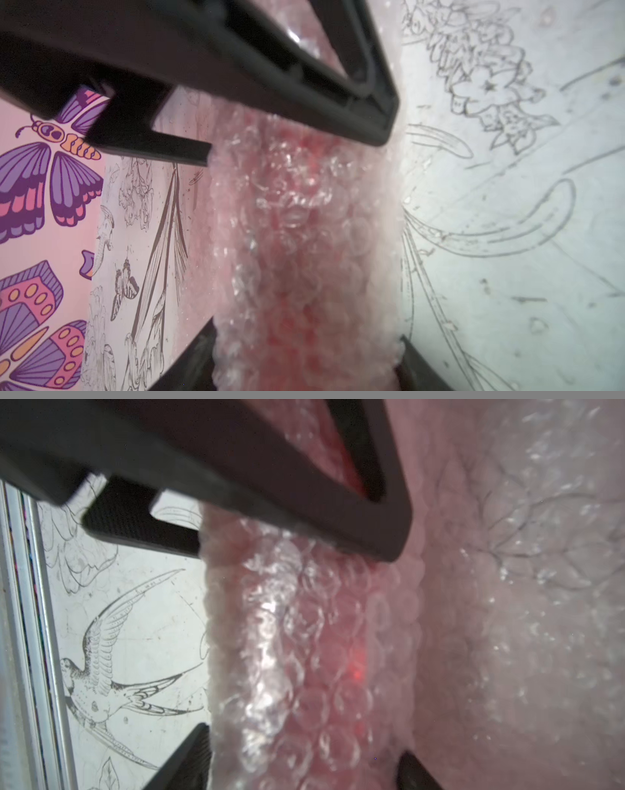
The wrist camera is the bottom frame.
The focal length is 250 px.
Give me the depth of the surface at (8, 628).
9.0 inches

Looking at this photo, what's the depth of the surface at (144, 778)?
6.8 inches

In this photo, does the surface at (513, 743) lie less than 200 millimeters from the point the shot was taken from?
Yes

